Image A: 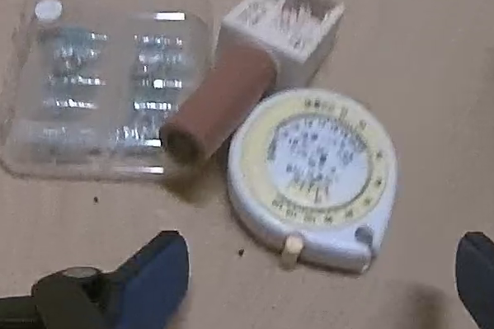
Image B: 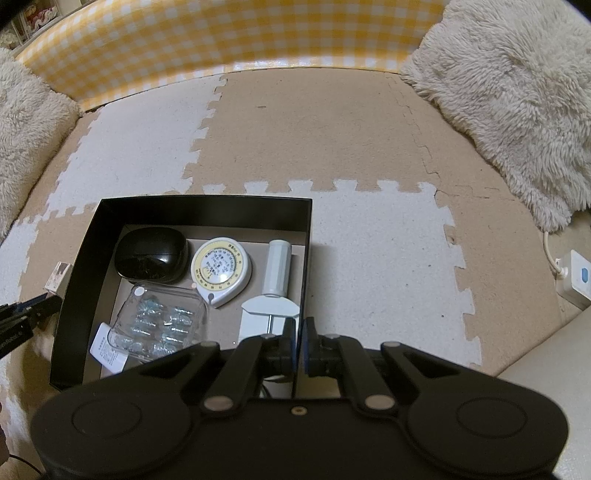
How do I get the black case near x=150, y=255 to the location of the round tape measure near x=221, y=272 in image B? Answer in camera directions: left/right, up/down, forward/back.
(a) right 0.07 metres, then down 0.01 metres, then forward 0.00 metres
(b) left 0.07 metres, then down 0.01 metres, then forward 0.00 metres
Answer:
(a)
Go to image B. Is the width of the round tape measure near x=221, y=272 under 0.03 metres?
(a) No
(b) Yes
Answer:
(a)
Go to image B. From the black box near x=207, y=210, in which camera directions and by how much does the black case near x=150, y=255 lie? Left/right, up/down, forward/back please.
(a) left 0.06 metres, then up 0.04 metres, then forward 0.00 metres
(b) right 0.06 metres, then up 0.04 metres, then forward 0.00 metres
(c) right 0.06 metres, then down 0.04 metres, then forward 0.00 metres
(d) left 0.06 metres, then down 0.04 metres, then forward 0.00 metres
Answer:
(d)
